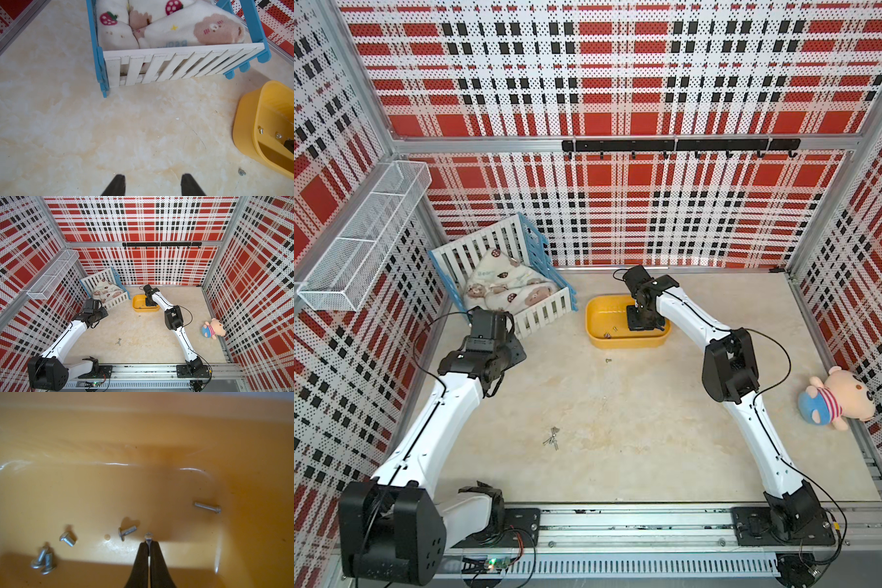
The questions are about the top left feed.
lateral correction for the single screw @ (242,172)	right
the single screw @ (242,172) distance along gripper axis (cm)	14
